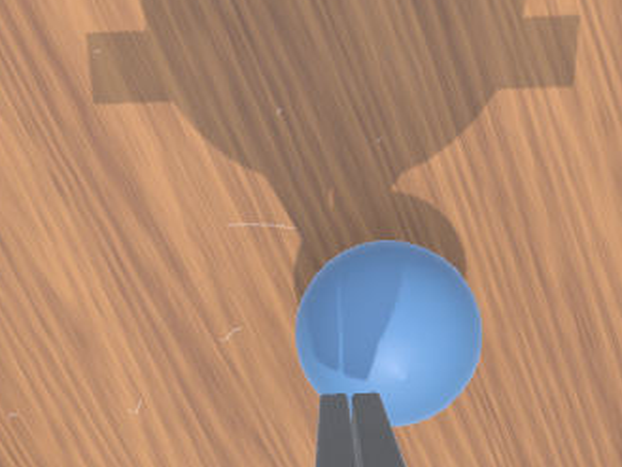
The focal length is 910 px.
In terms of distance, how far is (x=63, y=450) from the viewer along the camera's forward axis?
0.787ft

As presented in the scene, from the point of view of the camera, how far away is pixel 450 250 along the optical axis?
0.747 ft

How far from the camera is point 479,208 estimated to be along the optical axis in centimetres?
22.5

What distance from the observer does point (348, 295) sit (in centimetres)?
19.4

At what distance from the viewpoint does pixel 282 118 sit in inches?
8.49

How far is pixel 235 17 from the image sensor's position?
208 mm

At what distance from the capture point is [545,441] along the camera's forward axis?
0.246m

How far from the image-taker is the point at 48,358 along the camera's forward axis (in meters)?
0.231

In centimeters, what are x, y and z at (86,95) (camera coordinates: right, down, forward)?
(-5.2, -3.2, 21.2)

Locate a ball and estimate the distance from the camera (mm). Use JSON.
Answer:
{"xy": [390, 329], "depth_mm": 189}

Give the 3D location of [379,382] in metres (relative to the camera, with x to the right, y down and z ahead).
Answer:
(0.014, 0.031, 0.191)
